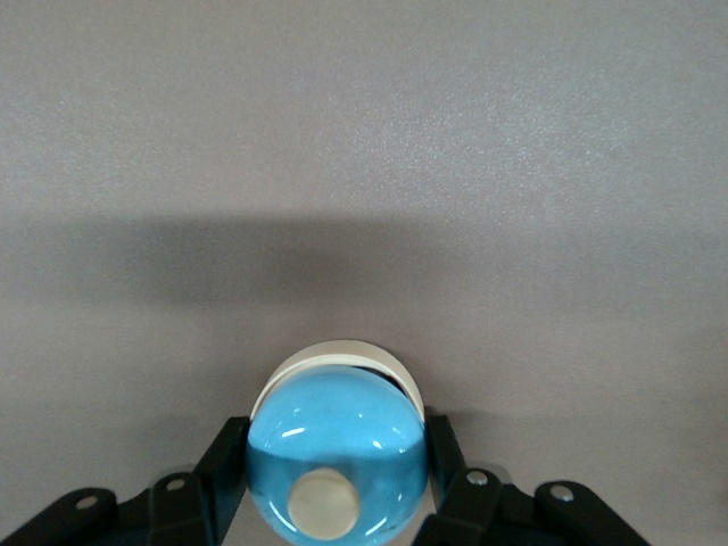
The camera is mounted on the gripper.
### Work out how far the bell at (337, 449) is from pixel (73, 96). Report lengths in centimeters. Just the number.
14.0

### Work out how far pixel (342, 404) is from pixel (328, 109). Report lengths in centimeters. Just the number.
9.0

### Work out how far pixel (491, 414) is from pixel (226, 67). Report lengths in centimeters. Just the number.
14.5

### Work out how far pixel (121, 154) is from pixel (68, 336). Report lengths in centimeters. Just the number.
6.7

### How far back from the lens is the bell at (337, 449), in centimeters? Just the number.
12.0

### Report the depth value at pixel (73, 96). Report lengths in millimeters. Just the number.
143

